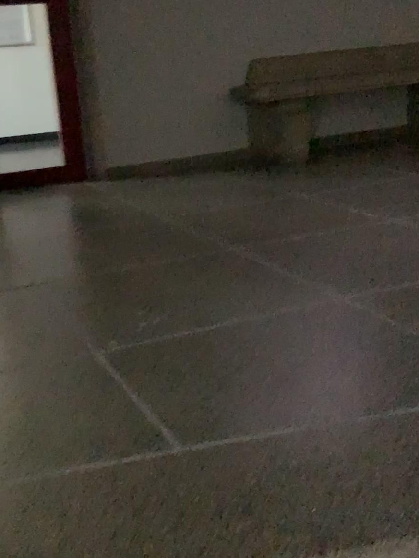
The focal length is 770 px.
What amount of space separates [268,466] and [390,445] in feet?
0.76

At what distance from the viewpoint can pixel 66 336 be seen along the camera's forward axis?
2.01 meters

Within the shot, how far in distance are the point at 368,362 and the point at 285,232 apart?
1.25 m

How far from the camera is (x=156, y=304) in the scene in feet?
7.26

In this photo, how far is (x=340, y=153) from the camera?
15.6ft

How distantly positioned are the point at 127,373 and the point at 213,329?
0.32 meters

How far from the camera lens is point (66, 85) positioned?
4.35m

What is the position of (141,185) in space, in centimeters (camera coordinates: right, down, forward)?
(-37, -51, 422)

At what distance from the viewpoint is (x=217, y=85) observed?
473 cm

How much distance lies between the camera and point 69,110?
4.41m

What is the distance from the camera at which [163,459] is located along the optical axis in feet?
4.54

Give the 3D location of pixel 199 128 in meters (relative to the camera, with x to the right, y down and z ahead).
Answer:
(-0.06, -0.93, 4.74)

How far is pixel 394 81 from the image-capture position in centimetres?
459

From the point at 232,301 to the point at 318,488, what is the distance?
0.97 m

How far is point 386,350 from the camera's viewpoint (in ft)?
5.92

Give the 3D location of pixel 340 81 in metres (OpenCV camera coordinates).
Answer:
(0.77, -1.16, 4.53)
